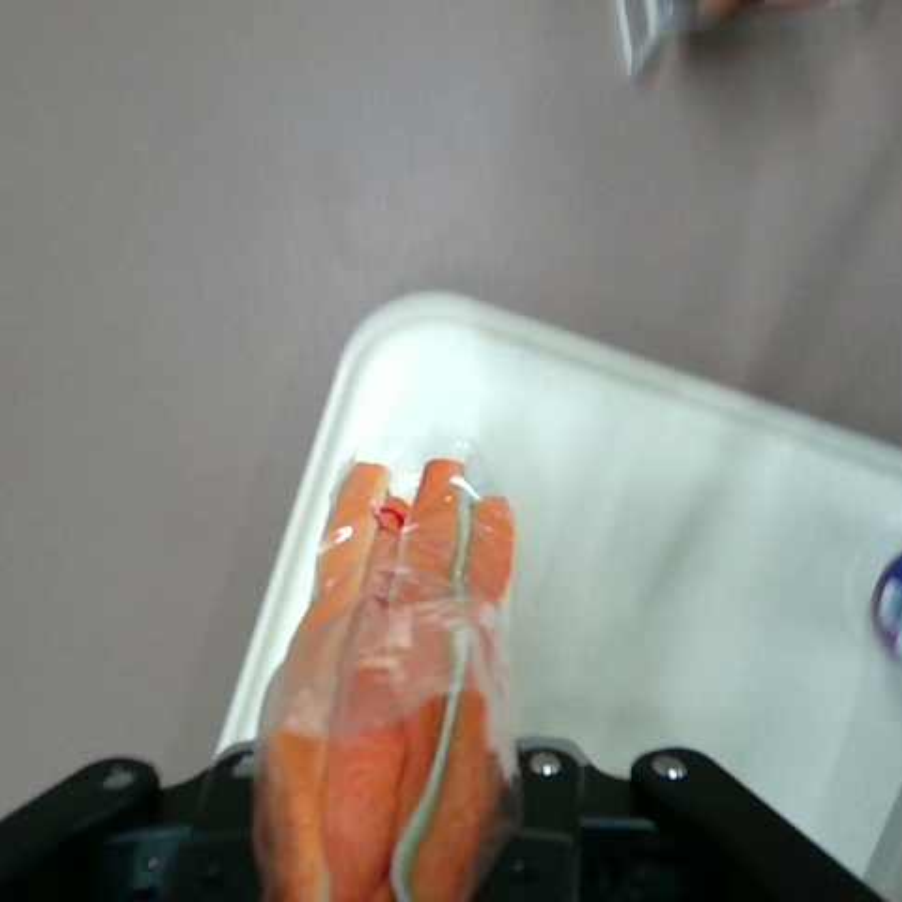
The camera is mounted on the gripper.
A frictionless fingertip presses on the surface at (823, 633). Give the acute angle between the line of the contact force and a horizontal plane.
90 degrees.
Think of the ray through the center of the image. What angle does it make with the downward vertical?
6 degrees.
